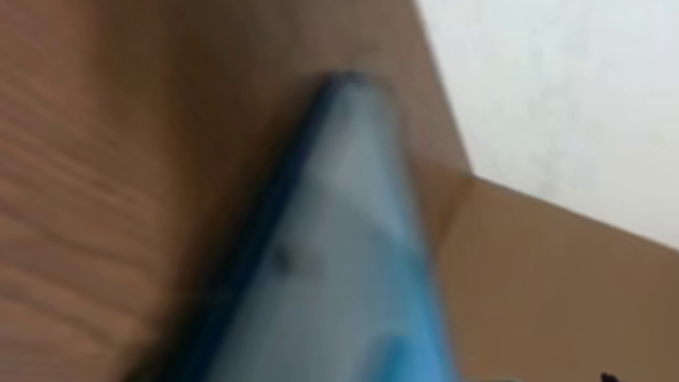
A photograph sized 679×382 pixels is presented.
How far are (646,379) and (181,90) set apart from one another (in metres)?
0.779

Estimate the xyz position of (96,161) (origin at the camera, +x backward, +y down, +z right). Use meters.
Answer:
(-0.329, -0.014, -0.116)

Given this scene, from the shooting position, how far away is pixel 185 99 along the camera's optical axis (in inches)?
14.41

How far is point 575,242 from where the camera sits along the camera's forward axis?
0.946 metres

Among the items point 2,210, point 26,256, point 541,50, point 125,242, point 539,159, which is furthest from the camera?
point 539,159

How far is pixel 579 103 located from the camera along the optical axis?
62.0 centimetres

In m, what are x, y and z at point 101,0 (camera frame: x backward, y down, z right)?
(-0.295, -0.083, -0.102)

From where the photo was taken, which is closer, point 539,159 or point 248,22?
point 248,22

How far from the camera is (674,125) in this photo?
0.568 metres

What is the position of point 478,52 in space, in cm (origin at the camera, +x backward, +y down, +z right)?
(-62.6, -13.8, 13.8)

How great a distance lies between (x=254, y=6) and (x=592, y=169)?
0.535 metres

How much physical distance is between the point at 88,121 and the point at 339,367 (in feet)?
0.868

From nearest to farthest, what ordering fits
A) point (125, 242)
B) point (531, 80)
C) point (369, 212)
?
point (369, 212)
point (125, 242)
point (531, 80)

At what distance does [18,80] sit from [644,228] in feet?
2.765

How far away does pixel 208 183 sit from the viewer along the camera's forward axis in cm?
41.7

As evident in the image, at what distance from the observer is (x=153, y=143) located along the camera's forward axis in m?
0.358

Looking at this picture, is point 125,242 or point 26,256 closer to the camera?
point 26,256

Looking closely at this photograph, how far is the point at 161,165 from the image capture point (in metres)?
0.371

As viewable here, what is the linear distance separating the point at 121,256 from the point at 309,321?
12.49 inches

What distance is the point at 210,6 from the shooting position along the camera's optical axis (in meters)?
0.355

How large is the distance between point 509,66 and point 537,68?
0.032 meters

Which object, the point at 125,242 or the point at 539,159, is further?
the point at 539,159

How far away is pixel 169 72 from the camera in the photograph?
34.7cm
